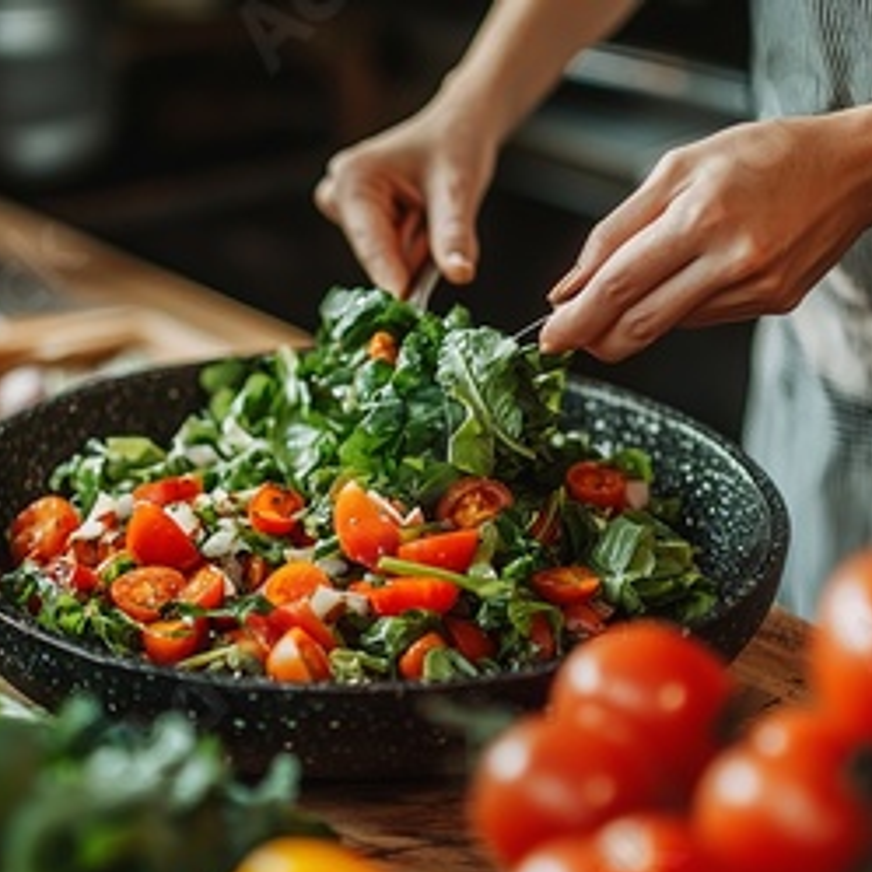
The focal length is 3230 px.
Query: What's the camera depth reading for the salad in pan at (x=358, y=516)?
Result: 1196 millimetres.
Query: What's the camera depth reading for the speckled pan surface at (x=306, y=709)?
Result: 1096 millimetres.
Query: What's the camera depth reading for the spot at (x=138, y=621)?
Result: 1186 millimetres.
